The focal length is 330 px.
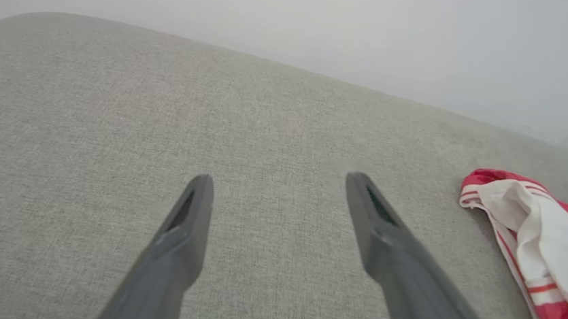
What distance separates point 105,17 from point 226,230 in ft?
1.712

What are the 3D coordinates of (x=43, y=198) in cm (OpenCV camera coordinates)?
(-14.5, 2.3, 20.0)

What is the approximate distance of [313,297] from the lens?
20.2cm

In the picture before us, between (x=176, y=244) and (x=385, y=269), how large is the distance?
4.7cm

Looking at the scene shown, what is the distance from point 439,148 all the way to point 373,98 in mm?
98

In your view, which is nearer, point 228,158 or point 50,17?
point 228,158

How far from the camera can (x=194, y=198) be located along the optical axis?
3.57 inches

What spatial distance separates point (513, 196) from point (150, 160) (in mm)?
275

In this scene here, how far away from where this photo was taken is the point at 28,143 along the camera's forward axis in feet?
0.743

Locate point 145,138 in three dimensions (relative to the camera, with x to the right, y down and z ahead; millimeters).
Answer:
(-107, -17, 256)

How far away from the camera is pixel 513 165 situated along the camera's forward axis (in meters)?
0.366

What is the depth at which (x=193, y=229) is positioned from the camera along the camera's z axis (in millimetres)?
82

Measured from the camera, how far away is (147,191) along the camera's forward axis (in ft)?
0.728

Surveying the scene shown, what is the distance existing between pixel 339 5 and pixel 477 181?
0.395 metres

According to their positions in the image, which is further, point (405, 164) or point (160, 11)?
point (160, 11)

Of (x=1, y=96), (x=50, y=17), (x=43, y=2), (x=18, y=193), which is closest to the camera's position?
(x=18, y=193)

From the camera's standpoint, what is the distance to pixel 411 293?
67mm

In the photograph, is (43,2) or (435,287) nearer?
(435,287)

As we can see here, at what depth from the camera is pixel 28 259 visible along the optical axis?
6.89 inches

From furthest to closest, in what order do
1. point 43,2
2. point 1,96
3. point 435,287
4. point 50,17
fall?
point 43,2 > point 50,17 > point 1,96 > point 435,287

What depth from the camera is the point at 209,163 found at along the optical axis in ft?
0.829

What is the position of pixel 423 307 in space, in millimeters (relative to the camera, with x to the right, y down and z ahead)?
(26, 28, 65)

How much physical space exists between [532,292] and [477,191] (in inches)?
3.37
